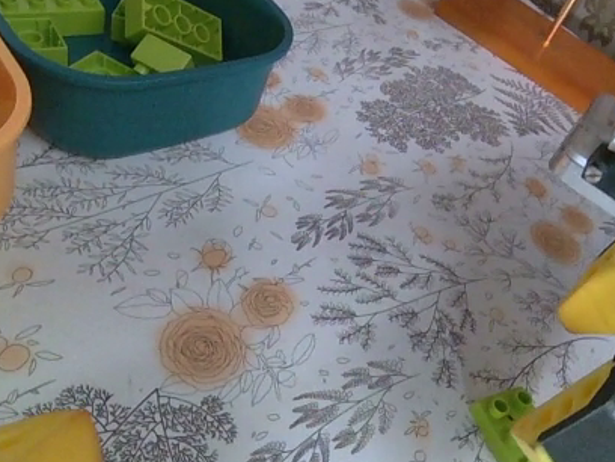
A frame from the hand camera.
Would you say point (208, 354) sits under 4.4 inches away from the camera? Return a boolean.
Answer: False
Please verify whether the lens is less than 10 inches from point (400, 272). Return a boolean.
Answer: False
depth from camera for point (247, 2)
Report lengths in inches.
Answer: Around 15.4 inches.
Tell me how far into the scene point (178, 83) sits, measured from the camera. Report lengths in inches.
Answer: 12.1 inches, roughly.
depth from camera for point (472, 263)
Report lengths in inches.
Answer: That's 14.4 inches.
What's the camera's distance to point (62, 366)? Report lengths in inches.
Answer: I'd estimate 10.1 inches.
